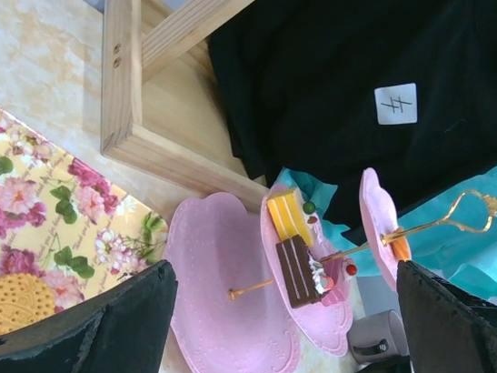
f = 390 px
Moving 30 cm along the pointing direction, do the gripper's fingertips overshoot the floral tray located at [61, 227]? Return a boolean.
true
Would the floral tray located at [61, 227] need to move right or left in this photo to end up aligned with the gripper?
right
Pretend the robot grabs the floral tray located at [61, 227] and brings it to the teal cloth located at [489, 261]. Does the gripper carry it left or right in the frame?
right
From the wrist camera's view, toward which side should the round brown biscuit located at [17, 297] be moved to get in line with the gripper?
right
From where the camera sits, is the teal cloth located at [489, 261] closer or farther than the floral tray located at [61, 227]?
farther
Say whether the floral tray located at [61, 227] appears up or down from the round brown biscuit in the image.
up
